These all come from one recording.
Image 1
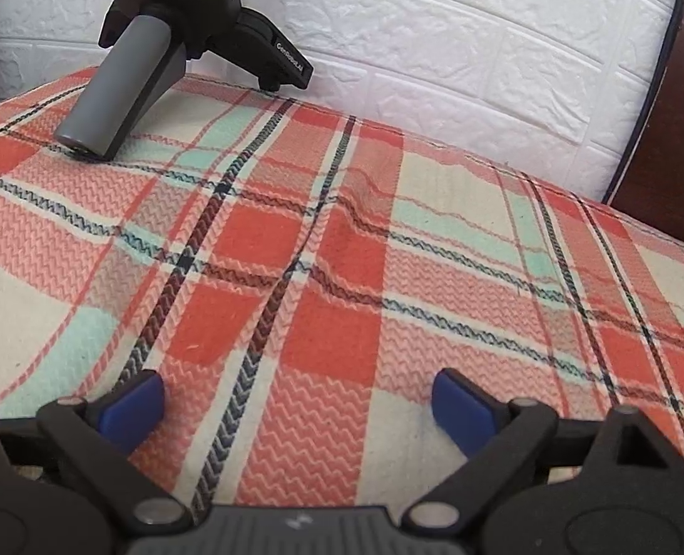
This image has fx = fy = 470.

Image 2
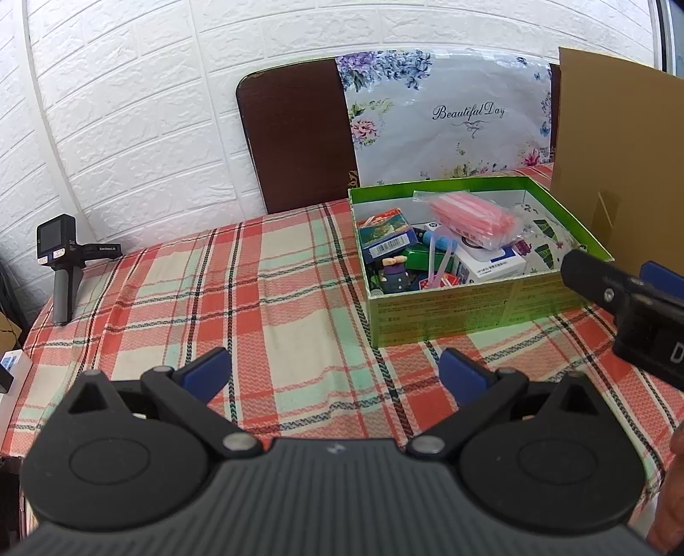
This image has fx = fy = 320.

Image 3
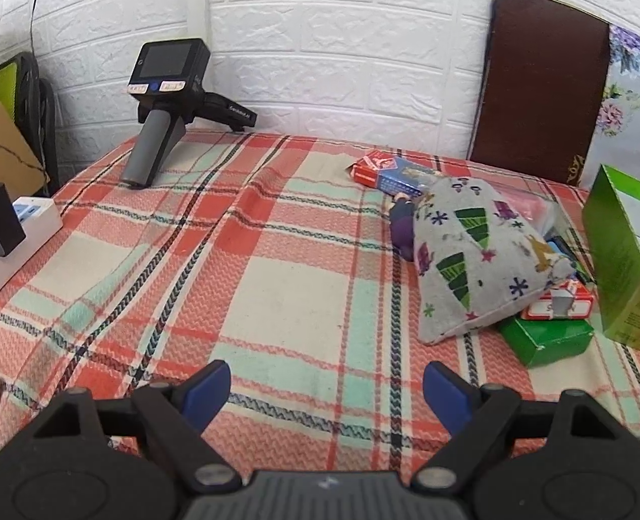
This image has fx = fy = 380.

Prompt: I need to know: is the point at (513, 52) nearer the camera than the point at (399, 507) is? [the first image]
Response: no

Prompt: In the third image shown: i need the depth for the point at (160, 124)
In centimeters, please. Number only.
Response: 37.6

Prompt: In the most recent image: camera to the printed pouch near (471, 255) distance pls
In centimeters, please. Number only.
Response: 21.7

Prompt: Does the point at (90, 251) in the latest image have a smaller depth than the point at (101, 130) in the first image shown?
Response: no

